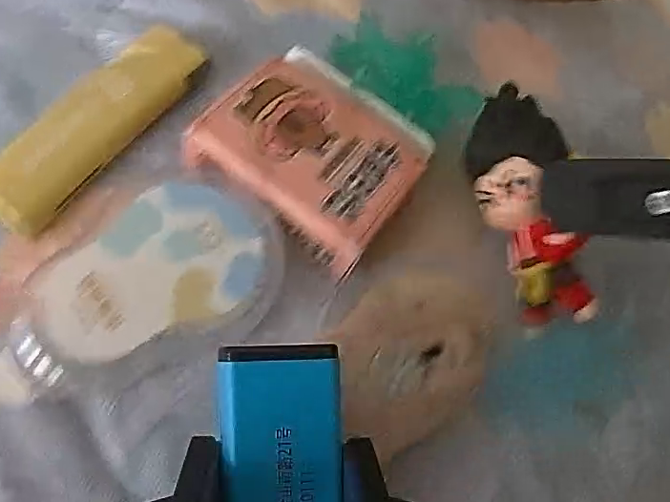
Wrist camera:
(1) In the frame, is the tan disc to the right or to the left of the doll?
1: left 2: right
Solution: 1
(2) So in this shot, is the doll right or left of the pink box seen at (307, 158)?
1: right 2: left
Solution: 1
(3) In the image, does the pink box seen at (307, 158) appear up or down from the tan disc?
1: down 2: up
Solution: 2
